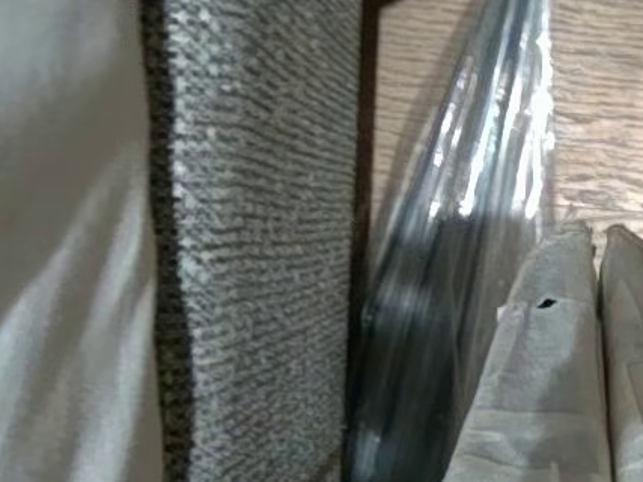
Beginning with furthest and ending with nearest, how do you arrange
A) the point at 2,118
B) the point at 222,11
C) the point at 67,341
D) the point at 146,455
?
the point at 222,11 > the point at 146,455 > the point at 67,341 > the point at 2,118

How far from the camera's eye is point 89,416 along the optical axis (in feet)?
0.662

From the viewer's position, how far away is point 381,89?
56.3cm

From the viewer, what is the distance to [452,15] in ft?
1.808

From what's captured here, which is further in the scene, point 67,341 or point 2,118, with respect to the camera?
point 67,341

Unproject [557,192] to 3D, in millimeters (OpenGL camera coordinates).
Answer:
(132, 27, -541)

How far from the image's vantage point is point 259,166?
295mm

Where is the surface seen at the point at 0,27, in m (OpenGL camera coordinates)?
(-0.051, 0.034, -0.174)

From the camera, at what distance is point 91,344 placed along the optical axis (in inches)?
8.12

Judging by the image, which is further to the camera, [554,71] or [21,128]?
[554,71]

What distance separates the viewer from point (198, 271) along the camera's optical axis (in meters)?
0.263

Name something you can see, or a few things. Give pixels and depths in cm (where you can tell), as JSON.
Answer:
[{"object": "clear folded umbrella", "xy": [457, 161]}, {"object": "sofa", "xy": [244, 205], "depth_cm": 28.3}]

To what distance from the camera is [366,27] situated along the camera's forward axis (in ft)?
1.847

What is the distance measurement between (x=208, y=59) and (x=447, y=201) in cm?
27.7

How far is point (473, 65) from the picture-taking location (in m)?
0.526

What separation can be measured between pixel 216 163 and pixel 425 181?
0.275 m

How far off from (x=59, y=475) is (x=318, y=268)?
0.662 ft

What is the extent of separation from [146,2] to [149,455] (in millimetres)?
110
